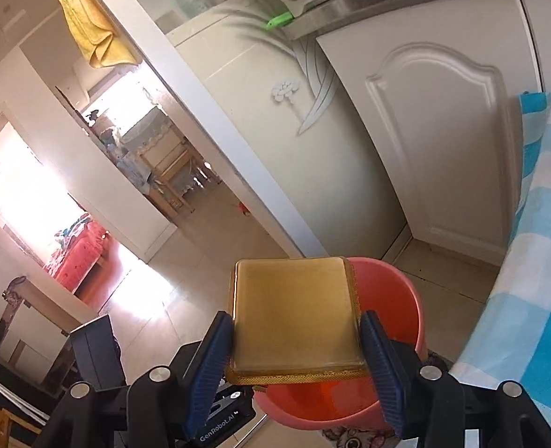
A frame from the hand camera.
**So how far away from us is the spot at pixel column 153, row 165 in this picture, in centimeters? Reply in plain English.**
The range from the camera to the spot at pixel column 153, row 165 is 223.0 cm.

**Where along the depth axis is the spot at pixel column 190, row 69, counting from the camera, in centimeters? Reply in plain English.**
From where the picture was taken, the spot at pixel column 190, row 69 is about 45.5 cm away.

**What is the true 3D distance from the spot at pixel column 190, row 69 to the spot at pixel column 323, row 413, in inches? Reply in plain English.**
From the spot at pixel column 190, row 69 to the spot at pixel column 323, row 413 it is 23.7 in.

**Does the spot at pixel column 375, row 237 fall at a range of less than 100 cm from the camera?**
yes

